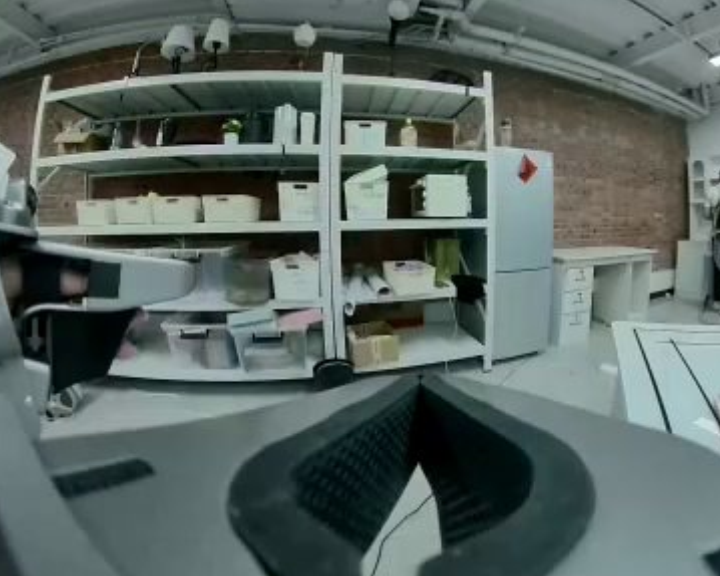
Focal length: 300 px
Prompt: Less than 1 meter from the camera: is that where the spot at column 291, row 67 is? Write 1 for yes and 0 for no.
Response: 0

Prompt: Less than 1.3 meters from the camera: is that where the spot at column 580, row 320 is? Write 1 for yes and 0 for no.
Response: 0

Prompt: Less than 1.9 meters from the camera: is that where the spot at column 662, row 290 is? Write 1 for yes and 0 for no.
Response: 0

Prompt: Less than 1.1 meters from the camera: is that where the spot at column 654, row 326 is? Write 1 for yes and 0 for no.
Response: 1

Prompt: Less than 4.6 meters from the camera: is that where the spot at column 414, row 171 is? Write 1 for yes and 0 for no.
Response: 1

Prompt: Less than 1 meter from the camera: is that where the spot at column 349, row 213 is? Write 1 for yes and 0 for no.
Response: 0

